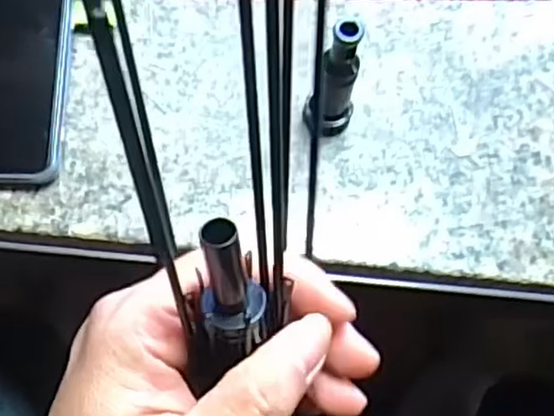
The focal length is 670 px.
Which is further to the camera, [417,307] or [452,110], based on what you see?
[417,307]

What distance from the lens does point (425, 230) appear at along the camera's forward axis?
0.33 meters

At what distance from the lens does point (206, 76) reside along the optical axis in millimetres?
358

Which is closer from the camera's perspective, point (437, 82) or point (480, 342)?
point (437, 82)

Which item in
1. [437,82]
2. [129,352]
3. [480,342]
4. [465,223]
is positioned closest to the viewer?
[129,352]

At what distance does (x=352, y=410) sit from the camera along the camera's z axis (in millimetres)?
213

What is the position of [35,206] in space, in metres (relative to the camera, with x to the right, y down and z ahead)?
(-0.118, -0.001, 0.318)

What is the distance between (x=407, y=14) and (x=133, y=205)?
0.19 metres

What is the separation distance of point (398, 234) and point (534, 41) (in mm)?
144

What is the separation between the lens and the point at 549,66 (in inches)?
15.02

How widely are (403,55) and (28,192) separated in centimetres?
21.2

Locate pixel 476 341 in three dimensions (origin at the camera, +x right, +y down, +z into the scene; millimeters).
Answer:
(236, 160, 825)

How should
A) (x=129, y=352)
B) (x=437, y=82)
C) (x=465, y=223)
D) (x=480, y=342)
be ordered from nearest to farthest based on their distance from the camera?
(x=129, y=352), (x=465, y=223), (x=437, y=82), (x=480, y=342)

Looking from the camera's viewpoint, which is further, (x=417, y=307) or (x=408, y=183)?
(x=417, y=307)

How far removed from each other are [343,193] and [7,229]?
0.17 meters

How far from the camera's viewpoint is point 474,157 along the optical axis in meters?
0.35

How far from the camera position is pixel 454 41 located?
0.38m

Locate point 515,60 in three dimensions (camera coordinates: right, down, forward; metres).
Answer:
(0.130, -0.081, 0.381)

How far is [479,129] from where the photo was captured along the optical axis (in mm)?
361

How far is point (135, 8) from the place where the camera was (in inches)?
14.53

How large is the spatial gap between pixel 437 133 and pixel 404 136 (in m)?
0.02

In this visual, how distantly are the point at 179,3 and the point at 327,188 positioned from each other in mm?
137

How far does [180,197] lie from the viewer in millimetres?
327
